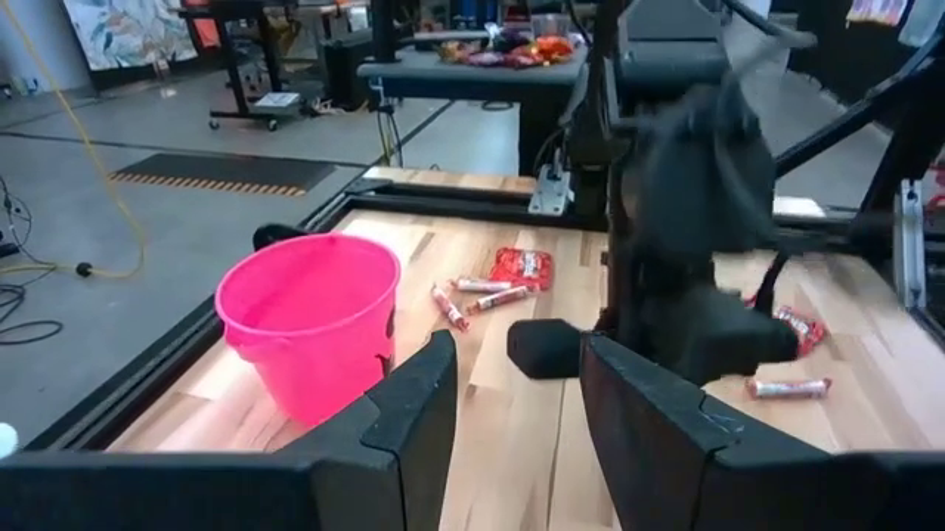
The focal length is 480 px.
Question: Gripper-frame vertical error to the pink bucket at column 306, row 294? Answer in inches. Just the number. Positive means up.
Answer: -4.9

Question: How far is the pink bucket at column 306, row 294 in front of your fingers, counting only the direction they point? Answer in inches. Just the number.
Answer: 13.0

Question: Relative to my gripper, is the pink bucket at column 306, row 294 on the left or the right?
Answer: left

